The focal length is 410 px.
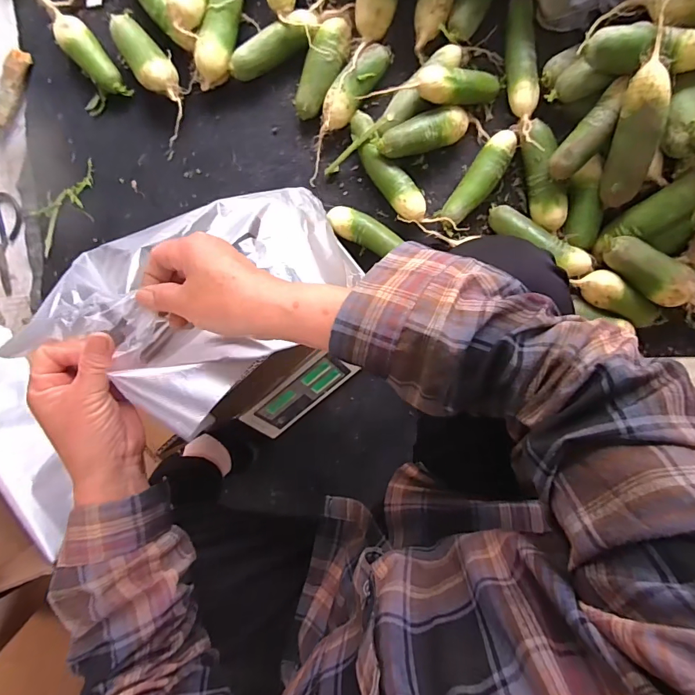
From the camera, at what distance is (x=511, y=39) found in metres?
0.668

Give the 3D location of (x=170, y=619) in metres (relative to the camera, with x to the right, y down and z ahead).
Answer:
(-0.145, 0.223, 0.336)

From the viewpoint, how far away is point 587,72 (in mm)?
603

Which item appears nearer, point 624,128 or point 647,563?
point 647,563

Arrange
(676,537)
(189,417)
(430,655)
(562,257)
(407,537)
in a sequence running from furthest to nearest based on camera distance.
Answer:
(562,257) > (407,537) > (189,417) > (430,655) > (676,537)

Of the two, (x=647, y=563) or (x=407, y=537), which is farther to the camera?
(x=407, y=537)

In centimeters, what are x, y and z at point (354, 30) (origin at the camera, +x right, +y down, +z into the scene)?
(1.2, -54.7, 70.6)

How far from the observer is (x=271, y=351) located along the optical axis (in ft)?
1.126

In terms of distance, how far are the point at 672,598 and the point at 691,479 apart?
0.174 feet

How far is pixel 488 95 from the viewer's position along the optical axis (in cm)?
68.6

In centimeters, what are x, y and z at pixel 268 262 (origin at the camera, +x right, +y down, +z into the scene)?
(-7.8, -8.4, 40.2)

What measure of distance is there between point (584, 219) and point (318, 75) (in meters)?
0.511

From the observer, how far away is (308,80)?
0.704 m

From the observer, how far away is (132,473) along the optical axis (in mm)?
341

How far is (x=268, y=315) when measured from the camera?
27.3 cm

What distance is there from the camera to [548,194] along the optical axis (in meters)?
0.661

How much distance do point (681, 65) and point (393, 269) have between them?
0.596 m

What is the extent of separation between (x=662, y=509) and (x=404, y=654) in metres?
0.155

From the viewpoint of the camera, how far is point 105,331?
0.311 metres

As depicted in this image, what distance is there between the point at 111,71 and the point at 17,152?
0.281 meters

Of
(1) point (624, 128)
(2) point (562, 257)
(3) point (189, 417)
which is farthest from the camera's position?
(2) point (562, 257)

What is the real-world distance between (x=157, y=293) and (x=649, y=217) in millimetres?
688

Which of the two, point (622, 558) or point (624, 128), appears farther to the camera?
point (624, 128)
